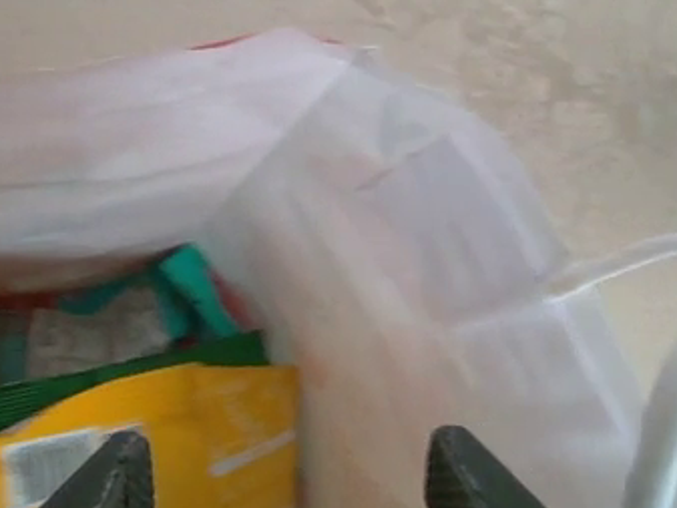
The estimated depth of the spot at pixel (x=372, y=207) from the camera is 19.2 cm.
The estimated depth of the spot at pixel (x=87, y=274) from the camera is 31.7 cm.
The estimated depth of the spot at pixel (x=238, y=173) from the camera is 23.2 cm.
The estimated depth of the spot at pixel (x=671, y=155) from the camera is 49.7 cm.
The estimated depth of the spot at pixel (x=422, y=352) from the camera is 20.4 cm.
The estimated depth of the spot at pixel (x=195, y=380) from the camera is 25.6 cm.
